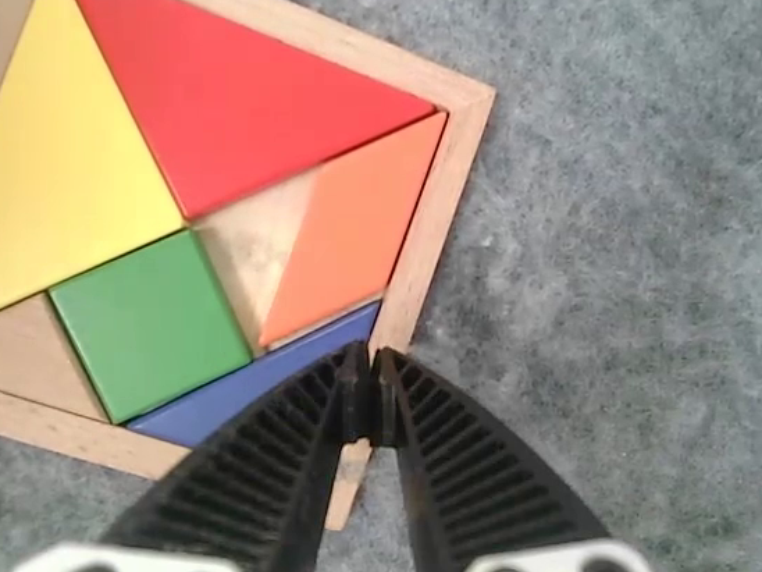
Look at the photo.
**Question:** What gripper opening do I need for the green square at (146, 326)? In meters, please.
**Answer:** Maybe 0.035m.

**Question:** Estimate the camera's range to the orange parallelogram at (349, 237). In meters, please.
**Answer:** 0.159m.

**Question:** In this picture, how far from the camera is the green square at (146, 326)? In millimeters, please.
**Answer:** 150mm from the camera.

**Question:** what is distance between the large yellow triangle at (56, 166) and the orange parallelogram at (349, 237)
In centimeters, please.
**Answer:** Around 7.0cm, point to point.

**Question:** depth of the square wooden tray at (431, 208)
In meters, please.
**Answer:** Its depth is about 0.162m.

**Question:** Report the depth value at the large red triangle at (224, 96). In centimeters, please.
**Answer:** The camera is 15.3cm from the large red triangle at (224, 96).

